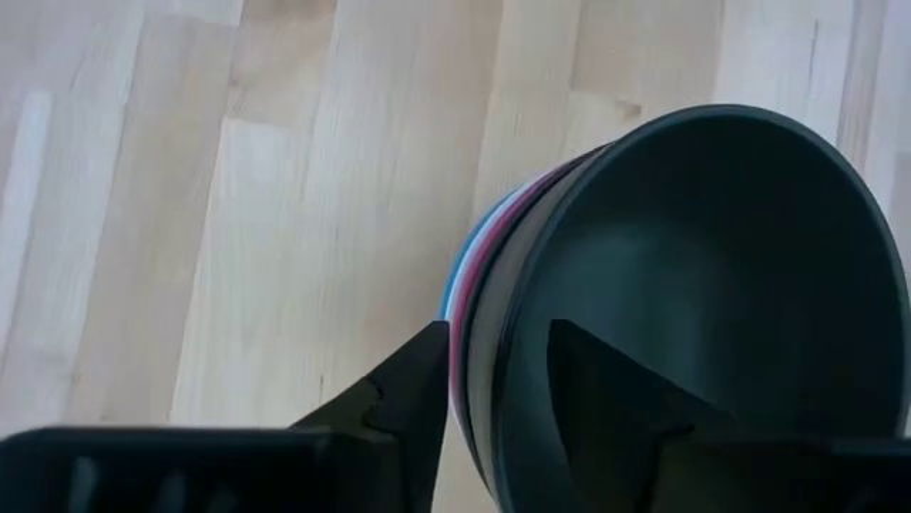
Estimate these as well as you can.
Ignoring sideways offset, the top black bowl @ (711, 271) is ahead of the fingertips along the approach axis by 61 millimeters.
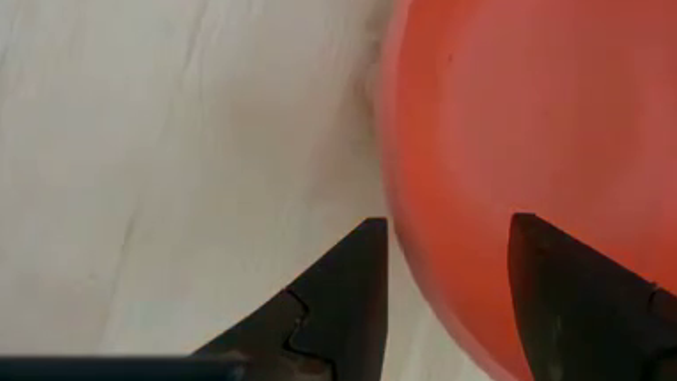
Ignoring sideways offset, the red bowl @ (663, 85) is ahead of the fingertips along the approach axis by 92 millimeters.
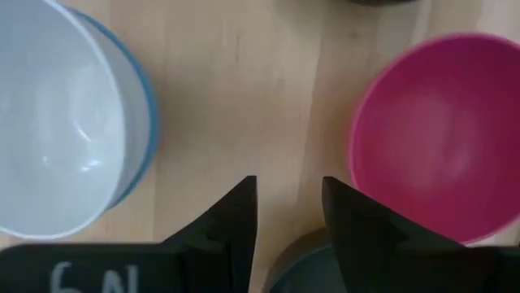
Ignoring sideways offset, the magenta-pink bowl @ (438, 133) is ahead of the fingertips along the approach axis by 128 millimeters.
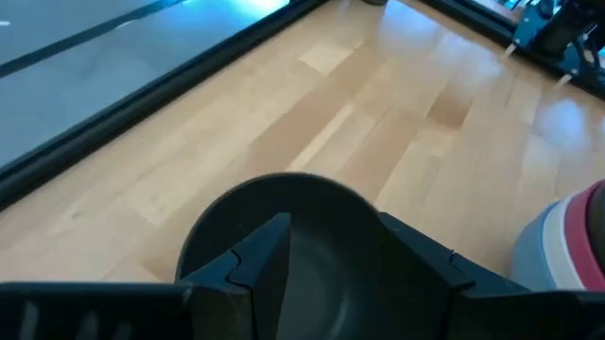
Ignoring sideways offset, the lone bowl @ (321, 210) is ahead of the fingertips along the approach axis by 128 millimeters.
